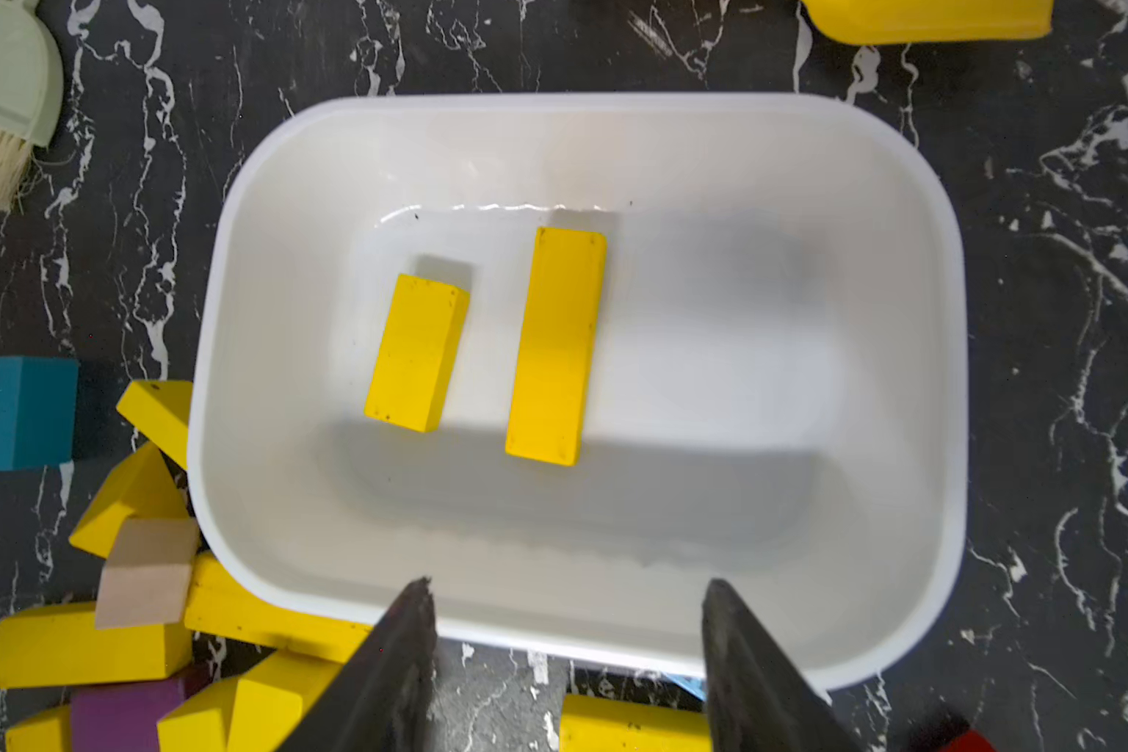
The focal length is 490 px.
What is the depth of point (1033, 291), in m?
0.198
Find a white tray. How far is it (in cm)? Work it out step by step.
Pixel: (573, 100)
Edges: (201, 329), (967, 409)
Size in pixels = sqrt((967 - 201)^2 + (409 - 329)^2) = 770 px
Real size ≈ 24.5 cm
Distance = focal length * real size / size in pixels = 490 * 24.5 / 770 = 15.6 cm
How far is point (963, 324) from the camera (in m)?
0.141
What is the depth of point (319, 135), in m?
0.181
